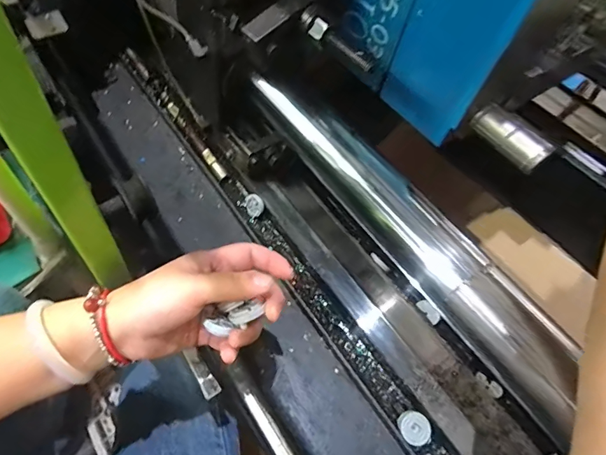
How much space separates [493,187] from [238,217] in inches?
20.26

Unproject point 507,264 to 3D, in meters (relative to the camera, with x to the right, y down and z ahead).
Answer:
(0.359, 0.064, 0.797)

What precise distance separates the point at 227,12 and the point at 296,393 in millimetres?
395

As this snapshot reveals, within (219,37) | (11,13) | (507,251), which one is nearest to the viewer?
(219,37)

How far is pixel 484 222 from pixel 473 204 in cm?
3.9

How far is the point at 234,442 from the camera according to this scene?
51.6cm

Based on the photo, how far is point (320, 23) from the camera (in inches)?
14.83

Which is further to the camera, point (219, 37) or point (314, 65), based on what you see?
point (314, 65)

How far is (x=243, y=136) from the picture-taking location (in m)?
0.547

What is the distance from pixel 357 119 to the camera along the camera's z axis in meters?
0.742

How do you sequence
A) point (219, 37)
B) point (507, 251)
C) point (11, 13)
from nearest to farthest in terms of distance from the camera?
point (219, 37), point (11, 13), point (507, 251)

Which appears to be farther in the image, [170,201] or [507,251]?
[507,251]

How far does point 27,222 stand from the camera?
46.4cm

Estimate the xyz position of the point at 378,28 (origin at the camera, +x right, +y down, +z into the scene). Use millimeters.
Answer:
(73, -199, 417)

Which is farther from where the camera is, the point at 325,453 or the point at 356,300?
the point at 356,300

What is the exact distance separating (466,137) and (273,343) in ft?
1.840

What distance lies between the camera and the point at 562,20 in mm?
359

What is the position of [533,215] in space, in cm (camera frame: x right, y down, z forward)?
(40.4, -2.3, 79.5)

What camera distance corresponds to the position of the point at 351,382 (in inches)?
18.46

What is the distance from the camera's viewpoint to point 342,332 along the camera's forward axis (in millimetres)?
488

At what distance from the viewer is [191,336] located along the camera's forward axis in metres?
0.317

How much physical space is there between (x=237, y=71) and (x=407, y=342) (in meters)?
0.357

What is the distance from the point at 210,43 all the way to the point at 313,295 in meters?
0.315
